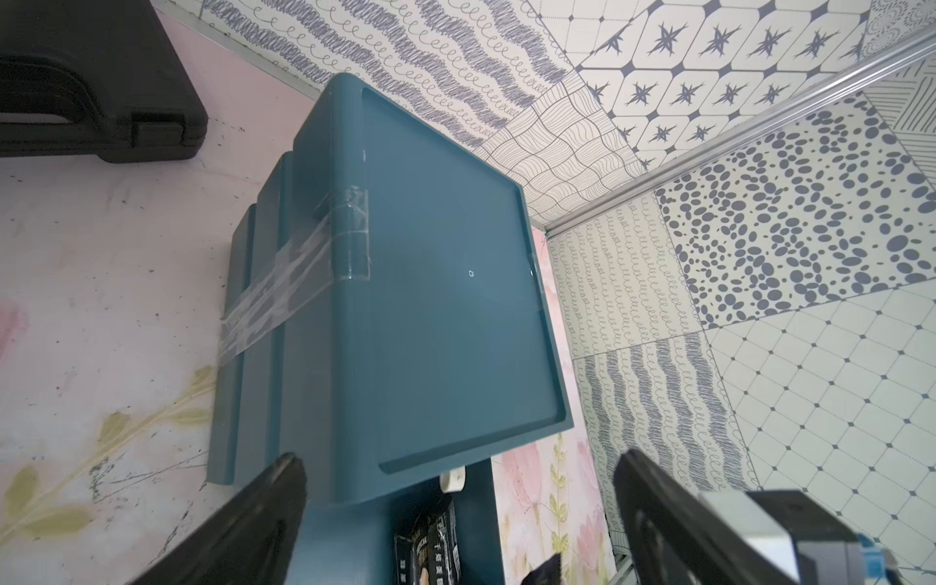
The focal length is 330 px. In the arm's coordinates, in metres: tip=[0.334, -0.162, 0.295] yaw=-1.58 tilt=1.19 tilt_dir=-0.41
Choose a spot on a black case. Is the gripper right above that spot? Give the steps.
Black case: at (89, 59)
Spot straight below the gripper: (369, 479)
Offset right in the picture ≈ -0.183 m
Offset up in the picture ≈ 0.245 m
Picture right, in the arm's axes = (cos(yaw), sin(yaw)) = (cos(-1.58), sin(-1.58)) = (-0.009, -1.000)
Picture up, in the arm's axes = (-sin(yaw), cos(yaw)) = (1.000, -0.009)
Move = offset right × picture right + offset up × picture up = -0.183 × (-0.009, -1.000) + 0.245 × (1.000, -0.009) = (0.247, 0.181) m
Target = tip + move = (0.334, -0.162) + (0.247, 0.181) = (0.581, 0.019) m
Length of the move = √(0.247² + 0.181²) = 0.306 m
Lined up (within 0.02 m)? 0.306 ≥ 0.02, so no
